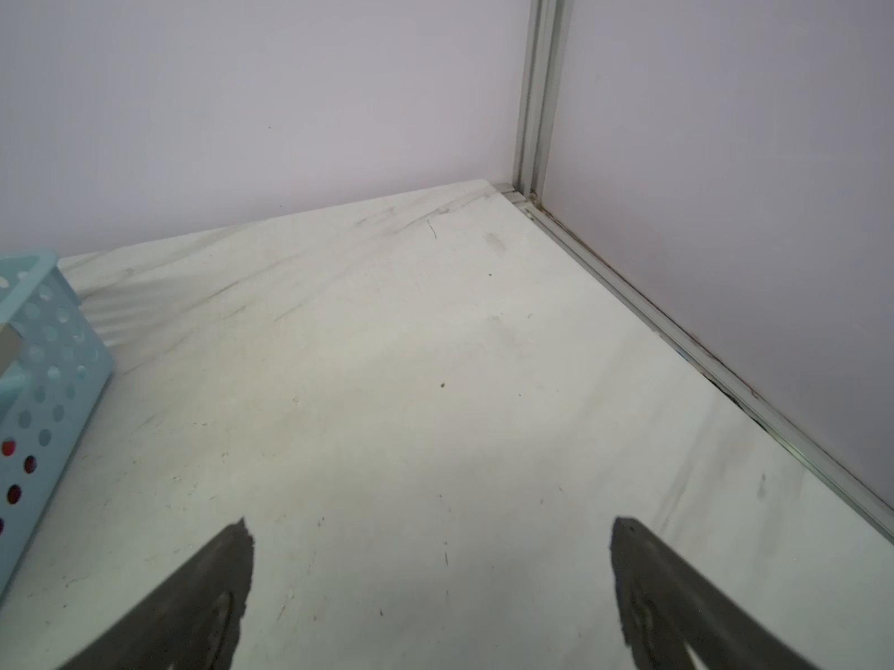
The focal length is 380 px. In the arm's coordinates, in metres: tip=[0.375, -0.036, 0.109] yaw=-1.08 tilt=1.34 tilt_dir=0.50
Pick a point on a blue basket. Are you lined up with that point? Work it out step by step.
Blue basket: pixel (37, 408)
Going straight down, the gripper lands at: (435, 646)
Gap right in the picture: about -0.206 m
Gap up in the picture: about 0.082 m
Picture right, in the arm's axes = (cos(yaw), sin(yaw)) = (cos(-1.08), sin(-1.08)) = (0.471, -0.882)
Picture up, in the arm's axes = (-sin(yaw), cos(yaw)) = (0.882, 0.471)
Move = gap right * picture right + gap up * picture up = -0.206 * (0.471, -0.882) + 0.082 * (0.882, 0.471) = (-0.025, 0.220) m
Goal = tip + move = (0.375, -0.036) + (-0.025, 0.220) = (0.350, 0.184) m
Distance to move = sqrt((-0.025)^2 + 0.220^2) = 0.221 m
Lined up (within 0.02 m)? 0.221 >= 0.02, so no
